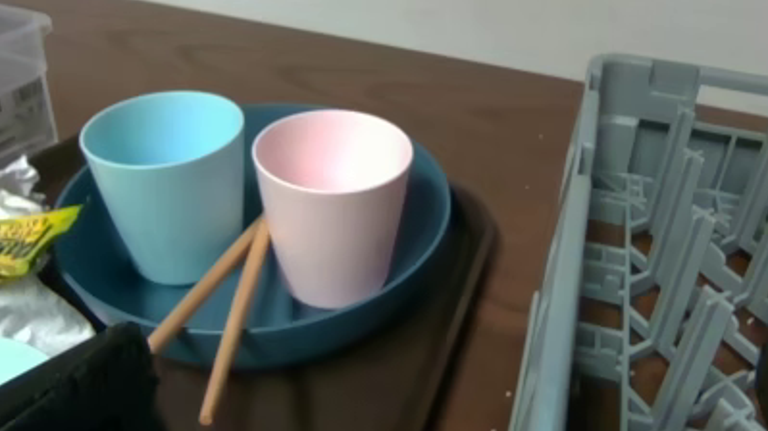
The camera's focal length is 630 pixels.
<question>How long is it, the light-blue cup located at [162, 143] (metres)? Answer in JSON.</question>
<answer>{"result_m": 0.099}</answer>
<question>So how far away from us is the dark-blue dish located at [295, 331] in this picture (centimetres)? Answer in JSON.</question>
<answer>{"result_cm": 26.6}</answer>
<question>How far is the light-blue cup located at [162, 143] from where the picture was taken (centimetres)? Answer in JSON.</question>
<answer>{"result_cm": 33.2}</answer>
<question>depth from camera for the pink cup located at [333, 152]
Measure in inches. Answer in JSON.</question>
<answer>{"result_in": 12.9}</answer>
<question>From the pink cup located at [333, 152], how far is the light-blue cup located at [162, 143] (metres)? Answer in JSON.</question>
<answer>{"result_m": 0.093}</answer>
